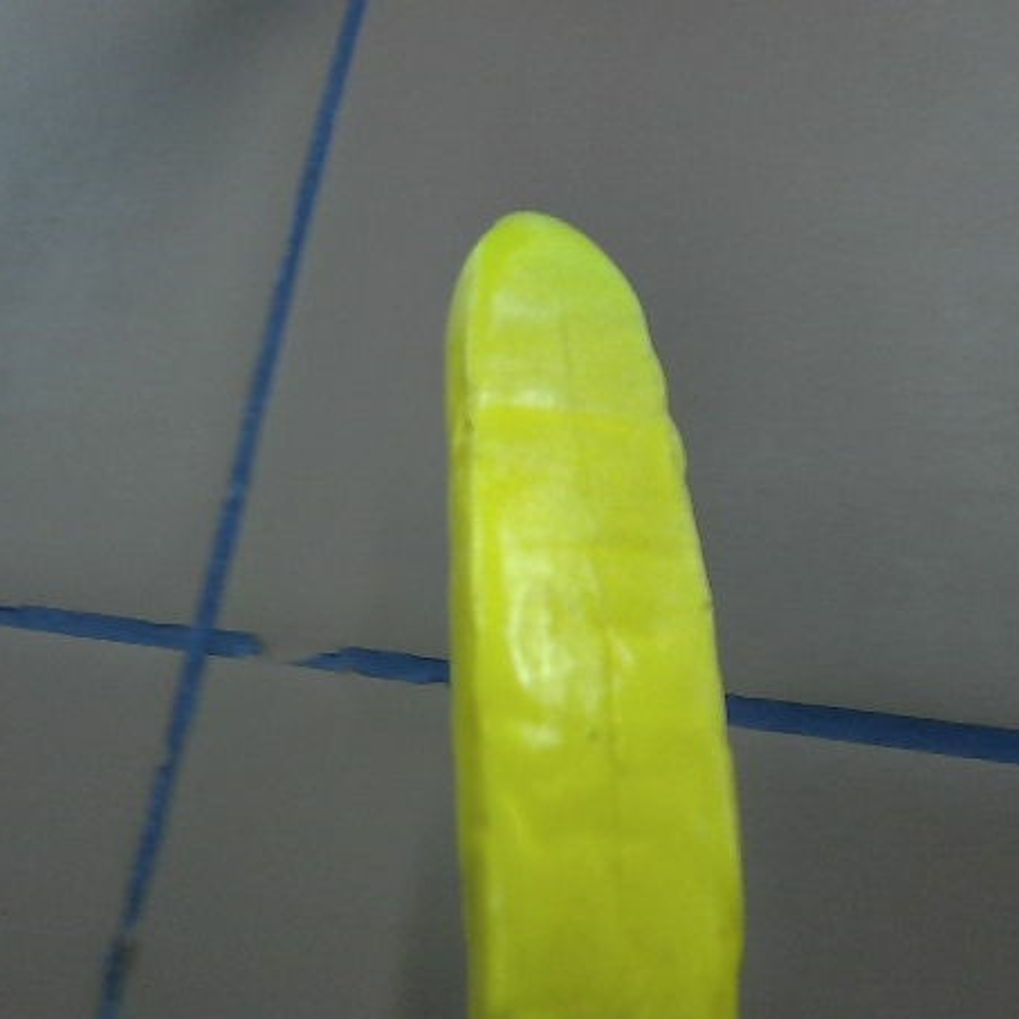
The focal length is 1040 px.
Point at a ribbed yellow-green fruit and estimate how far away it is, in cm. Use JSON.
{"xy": [595, 764], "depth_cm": 12.5}
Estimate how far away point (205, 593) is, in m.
0.41
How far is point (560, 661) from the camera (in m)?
0.13
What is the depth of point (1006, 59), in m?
0.38
